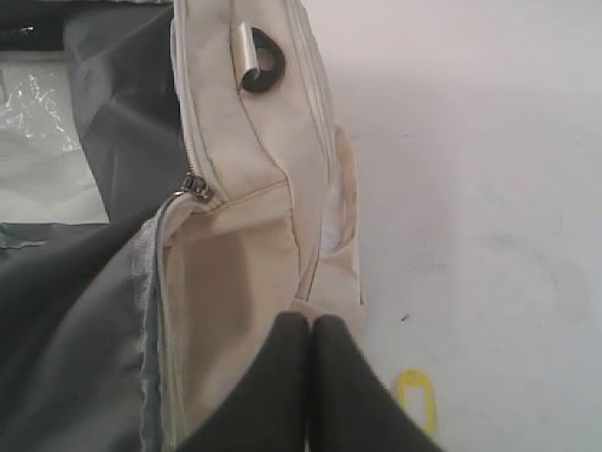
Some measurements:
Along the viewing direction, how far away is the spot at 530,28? Its depth is about 65.4 centimetres.
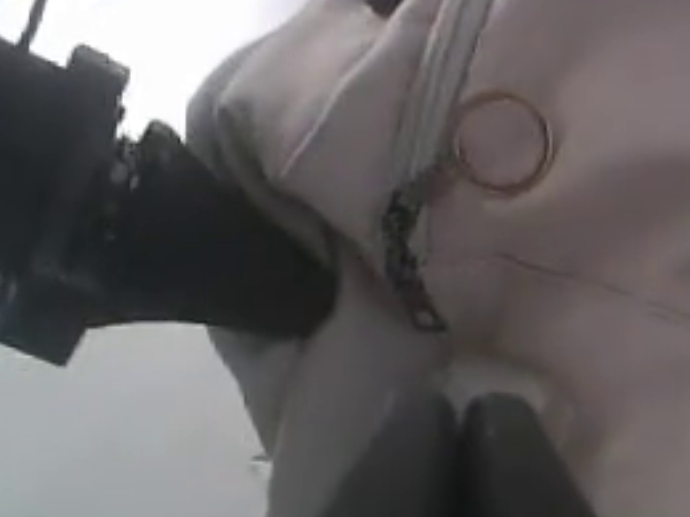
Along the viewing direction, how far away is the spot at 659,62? Its depth is about 36.9 centimetres.
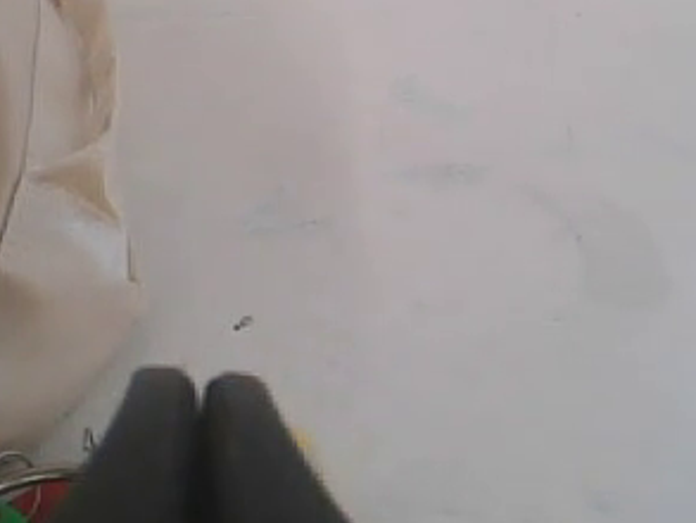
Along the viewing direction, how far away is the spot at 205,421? Its depth is about 10.5 centimetres.
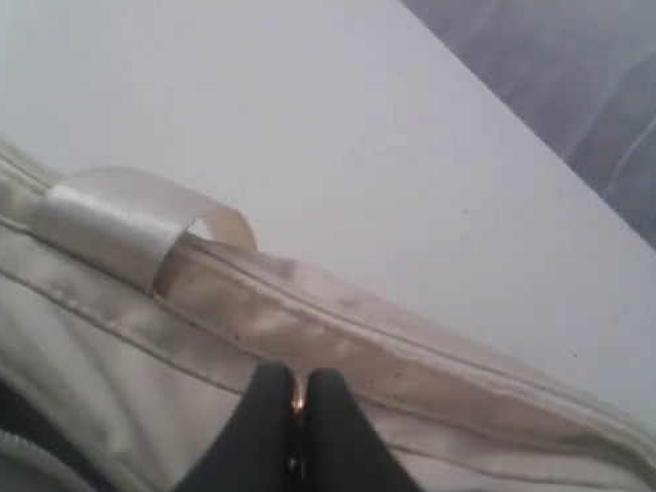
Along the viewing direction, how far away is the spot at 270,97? Its depth is about 42.3 centimetres.
